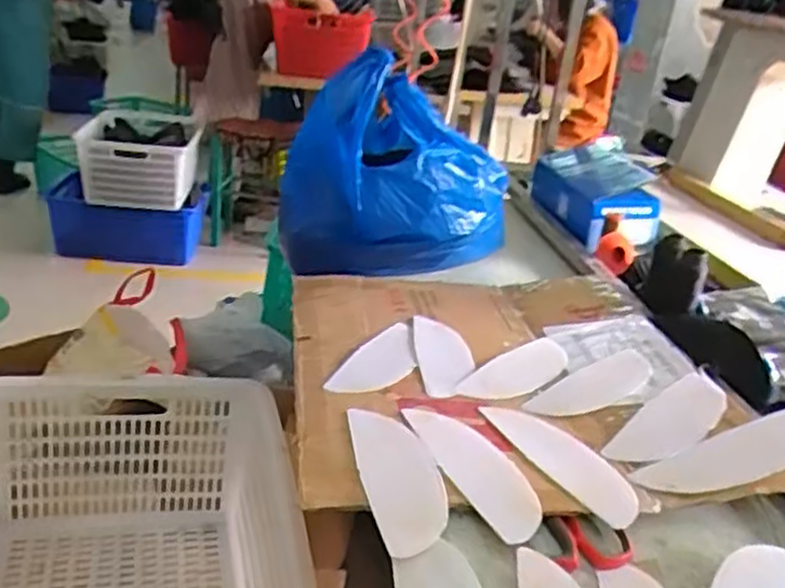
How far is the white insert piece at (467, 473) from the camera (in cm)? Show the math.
Edges: (411, 408), (527, 541)
Real span ≈ 16.9 cm
Span in the image = √((527 - 411)² + (541 - 408)²) = 176 px
Focal length ≈ 750 px
Distance = focal length × real span / span in the image = 750 × 16.9 / 176 = 72.0 cm
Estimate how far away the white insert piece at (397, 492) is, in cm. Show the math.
Edges: (359, 409), (409, 558)
Real span ≈ 14.2 cm
Span in the image = √((409 - 359)² + (558 - 409)²) = 157 px
Distance = focal length × real span / span in the image = 750 × 14.2 / 157 = 67.8 cm
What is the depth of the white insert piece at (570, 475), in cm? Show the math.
Edges: (479, 407), (629, 525)
Real span ≈ 19.0 cm
Span in the image = √((629 - 479)² + (525 - 407)²) = 191 px
Distance = focal length × real span / span in the image = 750 × 19.0 / 191 = 74.6 cm
